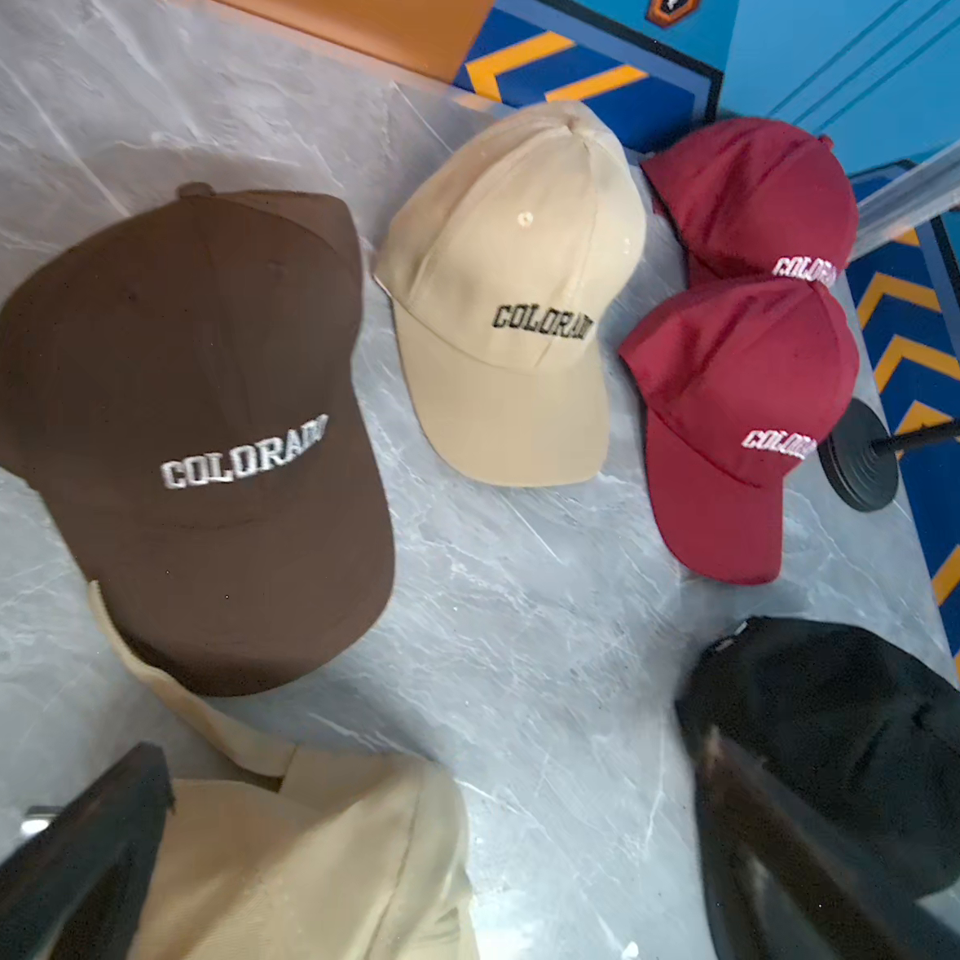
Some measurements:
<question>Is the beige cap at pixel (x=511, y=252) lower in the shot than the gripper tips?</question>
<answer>No.</answer>
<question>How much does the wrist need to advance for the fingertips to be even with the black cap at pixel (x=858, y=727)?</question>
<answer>Around 17.1 cm.</answer>
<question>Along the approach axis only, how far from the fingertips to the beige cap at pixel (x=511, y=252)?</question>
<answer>Around 28.7 cm.</answer>
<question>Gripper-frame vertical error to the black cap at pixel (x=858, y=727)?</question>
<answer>Down 20.3 cm.</answer>
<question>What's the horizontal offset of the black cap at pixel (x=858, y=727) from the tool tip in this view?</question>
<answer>Right 26.3 cm.</answer>
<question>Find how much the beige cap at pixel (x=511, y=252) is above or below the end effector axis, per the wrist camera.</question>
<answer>Up 4.5 cm.</answer>
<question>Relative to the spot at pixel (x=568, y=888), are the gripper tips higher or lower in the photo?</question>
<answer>Higher.</answer>
